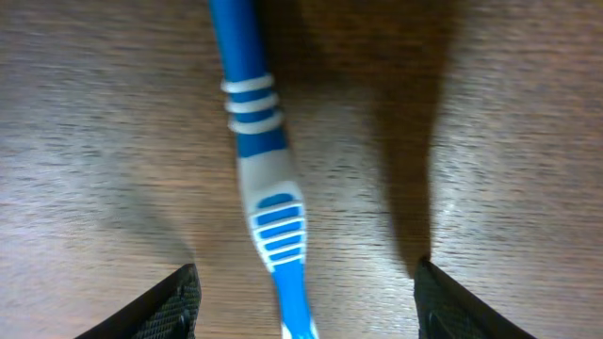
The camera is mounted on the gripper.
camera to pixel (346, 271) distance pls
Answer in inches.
3.9
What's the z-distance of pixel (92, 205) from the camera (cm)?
8.5
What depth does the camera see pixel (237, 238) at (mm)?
92
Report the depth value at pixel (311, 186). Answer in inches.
3.1
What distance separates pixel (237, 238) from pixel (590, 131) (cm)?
9.1
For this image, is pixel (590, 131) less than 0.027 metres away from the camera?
No
